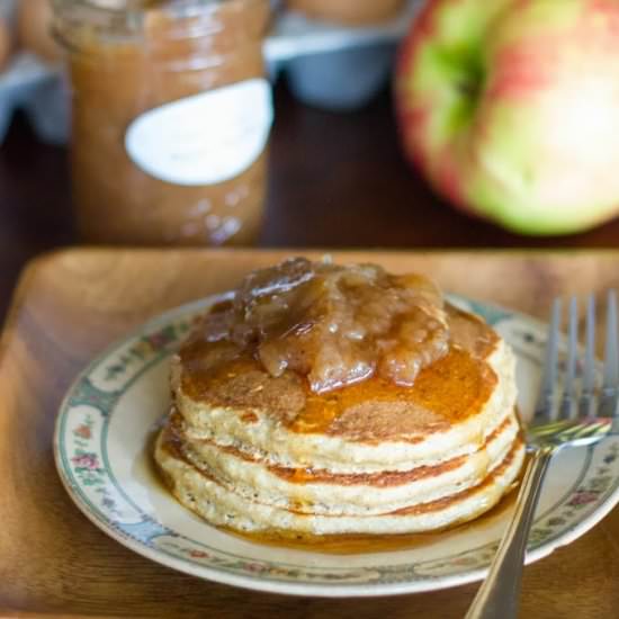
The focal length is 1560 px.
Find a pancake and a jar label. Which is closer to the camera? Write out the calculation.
Pancake: at (343, 425), depth ≈ 43.3 cm
Jar label: at (204, 134), depth ≈ 58.8 cm
Comparison: 43.3 < 58.8
Closer to the camera: pancake
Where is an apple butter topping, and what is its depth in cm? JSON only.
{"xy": [326, 324], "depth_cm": 44.7}
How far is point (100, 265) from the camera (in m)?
0.585
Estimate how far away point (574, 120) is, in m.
0.597
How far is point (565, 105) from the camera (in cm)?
59.4
